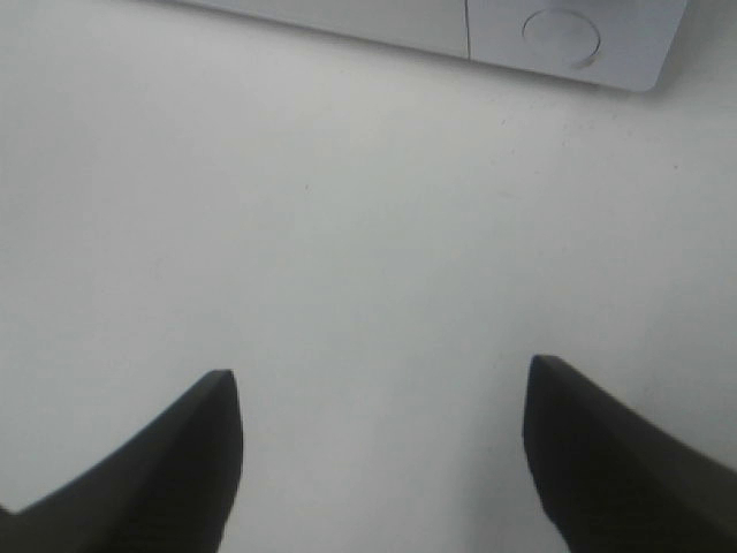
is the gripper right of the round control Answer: No.
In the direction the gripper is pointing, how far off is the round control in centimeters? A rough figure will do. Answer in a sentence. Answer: The axial distance from the jaws to the round control is 20 centimetres.
